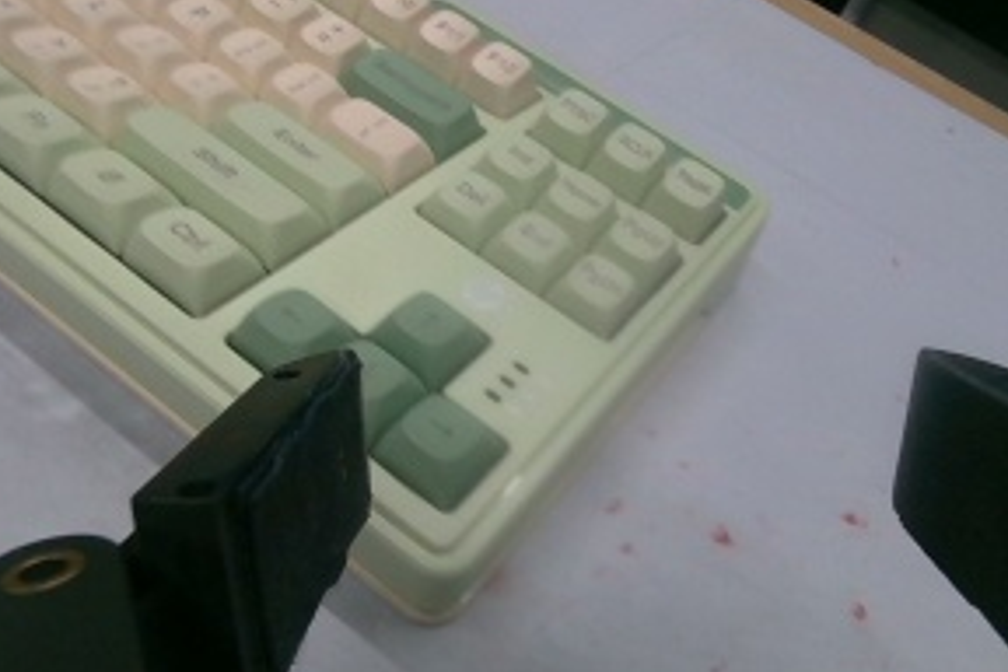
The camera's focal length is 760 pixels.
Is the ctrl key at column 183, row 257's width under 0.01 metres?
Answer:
No
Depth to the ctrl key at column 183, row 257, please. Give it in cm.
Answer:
15.1 centimetres, roughly.
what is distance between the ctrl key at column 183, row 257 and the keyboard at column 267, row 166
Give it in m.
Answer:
0.036 metres or so.
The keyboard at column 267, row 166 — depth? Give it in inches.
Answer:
6.9 inches or so.
